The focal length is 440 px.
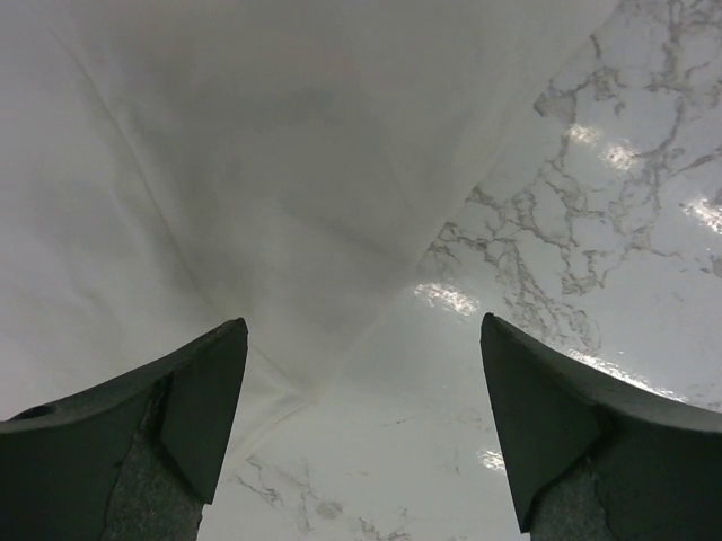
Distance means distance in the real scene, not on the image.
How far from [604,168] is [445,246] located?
0.206ft

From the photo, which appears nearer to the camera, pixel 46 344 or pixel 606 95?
pixel 606 95

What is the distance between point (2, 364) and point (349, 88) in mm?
181

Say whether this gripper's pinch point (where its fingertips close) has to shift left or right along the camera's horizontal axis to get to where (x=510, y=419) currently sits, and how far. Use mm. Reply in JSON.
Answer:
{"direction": "right", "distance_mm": 41}

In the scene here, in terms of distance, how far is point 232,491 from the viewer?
214 mm

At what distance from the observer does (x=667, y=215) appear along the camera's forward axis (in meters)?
0.165

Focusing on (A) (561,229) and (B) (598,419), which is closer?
(B) (598,419)

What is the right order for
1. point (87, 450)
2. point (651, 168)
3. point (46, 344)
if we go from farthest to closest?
point (46, 344) → point (651, 168) → point (87, 450)

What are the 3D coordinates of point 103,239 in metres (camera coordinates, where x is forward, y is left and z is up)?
(0.163, 0.098, 0.012)

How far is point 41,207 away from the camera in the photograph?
15.7 cm

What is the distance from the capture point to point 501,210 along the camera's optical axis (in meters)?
0.163

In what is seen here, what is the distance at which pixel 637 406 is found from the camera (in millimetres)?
77

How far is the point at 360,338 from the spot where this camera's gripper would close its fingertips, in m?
0.034

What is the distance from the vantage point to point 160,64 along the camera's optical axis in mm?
141

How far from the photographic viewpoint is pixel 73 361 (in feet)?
0.600

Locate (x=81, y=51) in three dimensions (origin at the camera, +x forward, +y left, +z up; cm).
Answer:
(13.8, 9.1, 7.0)

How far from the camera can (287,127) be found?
5.87 inches

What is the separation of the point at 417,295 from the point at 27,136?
0.487 feet

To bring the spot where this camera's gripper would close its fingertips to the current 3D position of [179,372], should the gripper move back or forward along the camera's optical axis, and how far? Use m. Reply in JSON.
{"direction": "back", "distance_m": 0.054}

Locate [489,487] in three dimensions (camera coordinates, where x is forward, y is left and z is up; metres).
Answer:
(0.218, -0.060, -0.107)

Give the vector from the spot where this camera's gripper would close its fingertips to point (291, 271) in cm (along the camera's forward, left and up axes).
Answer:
(2.0, 2.7, 1.9)

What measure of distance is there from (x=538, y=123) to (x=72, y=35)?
6.03 inches

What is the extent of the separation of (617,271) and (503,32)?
3.94 inches

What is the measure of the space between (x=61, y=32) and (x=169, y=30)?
3.3 cm

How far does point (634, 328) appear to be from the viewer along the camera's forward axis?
7.25 inches

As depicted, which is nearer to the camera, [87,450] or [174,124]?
[87,450]

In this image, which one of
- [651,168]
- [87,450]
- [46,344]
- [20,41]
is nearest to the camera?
[87,450]
